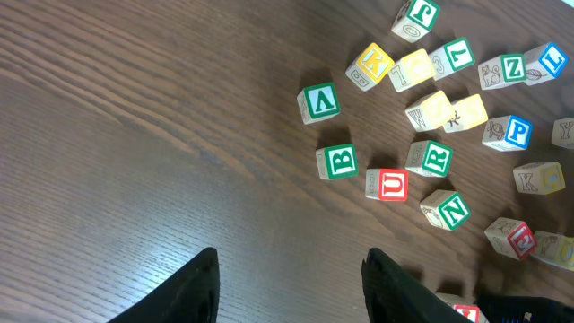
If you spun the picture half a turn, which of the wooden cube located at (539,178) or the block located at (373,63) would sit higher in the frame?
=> The wooden cube.
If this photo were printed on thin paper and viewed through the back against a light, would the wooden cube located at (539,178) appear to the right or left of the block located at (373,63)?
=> Left.
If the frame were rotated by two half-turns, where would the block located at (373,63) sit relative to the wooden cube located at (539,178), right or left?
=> Left.
